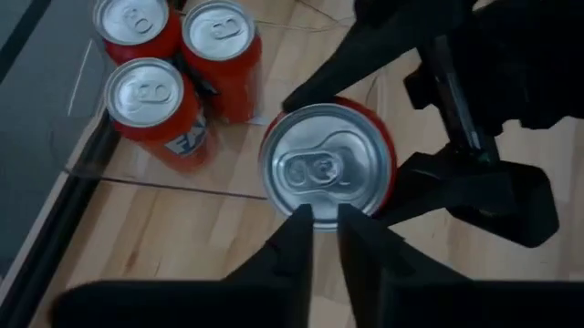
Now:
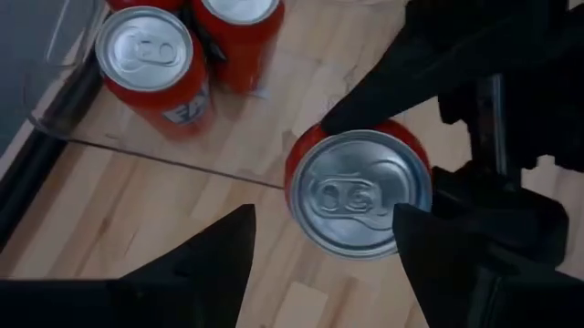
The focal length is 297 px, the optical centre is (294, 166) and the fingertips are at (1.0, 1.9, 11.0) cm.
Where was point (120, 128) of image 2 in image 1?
[138, 169]
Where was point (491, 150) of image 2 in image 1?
[460, 127]
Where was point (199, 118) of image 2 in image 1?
[201, 148]
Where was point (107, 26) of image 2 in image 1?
[112, 78]
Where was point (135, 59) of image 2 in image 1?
[136, 101]
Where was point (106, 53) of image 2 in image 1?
[113, 100]
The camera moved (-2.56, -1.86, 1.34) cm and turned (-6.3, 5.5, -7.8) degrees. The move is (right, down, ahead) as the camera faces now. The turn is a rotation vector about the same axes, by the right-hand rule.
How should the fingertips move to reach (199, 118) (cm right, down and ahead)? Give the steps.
In image 1: (201, 148)
Lens distortion: small
Without the rotation = (201, 148) rotated by (6.3, -5.5, 7.8) degrees = (173, 99)
Parallax in x = 173 - 199 = -26 px
Pixels from centre = 173 - 294 = -121 px
Depth = (focal length · move right - pixels from centre · move ahead) / parallax = (297 · (-2.56) - (-121) · 1.34) / (-26) = (-760.32 - (-162.14)) / (-26) = -598.18 / (-26) = 23.0 cm
Right of the camera = (x - centre x) · depth / focal length = (199 - 294) · 23.0 / 297 = -7.4 cm
Down from the camera = (y - centre y) · depth / focal length = (118 - 166) · 23.0 / 297 = -3.7 cm
Offset = (right, down, depth) - fingertips = (-7.4, -3.7, 23.0) - (1.0, 1.9, 11.0) = (-8.4, -5.6, 12.0) cm
Would the fingertips close on that exact spot? no
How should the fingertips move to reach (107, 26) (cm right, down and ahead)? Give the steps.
In image 1: (112, 78)
Lens distortion: small
Without the rotation = (112, 78) rotated by (6.3, -5.5, 7.8) degrees = (78, 5)
Parallax in x = 78 - 107 = -29 px
Pixels from centre = 78 - 294 = -216 px
Depth = (focal length · move right - pixels from centre · move ahead) / parallax = (297 · (-2.56) - (-216) · 1.34) / (-29) = (-760.32 - (-289.44)) / (-29) = -470.88 / (-29) = 16.2 cm
Right of the camera ≈ -10.4 cm
Down from the camera ≈ -7.8 cm
Offset = (right, down, depth) - fingertips = (-10.4, -7.8, 16.2) - (1.0, 1.9, 11.0) = (-11.4, -9.7, 5.2) cm
Would the fingertips close on that exact spot? no
